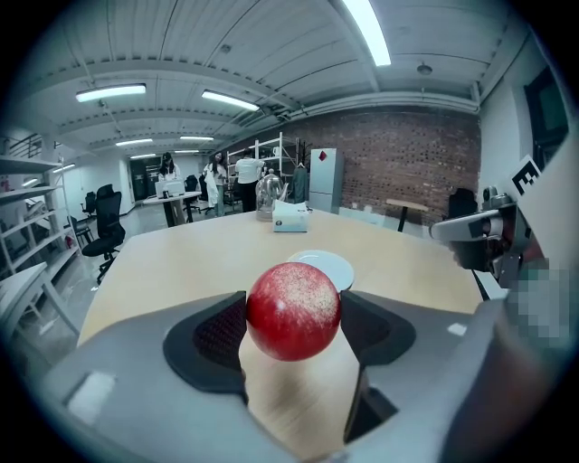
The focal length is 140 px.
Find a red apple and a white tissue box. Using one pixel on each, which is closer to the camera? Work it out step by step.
Red apple: pixel (294, 311), depth ≈ 7.2 cm
White tissue box: pixel (290, 217), depth ≈ 48.7 cm
Depths: 7.2 < 48.7
Closer to the camera: red apple
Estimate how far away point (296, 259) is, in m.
0.326
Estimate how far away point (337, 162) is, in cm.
232.3
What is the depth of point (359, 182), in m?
2.576
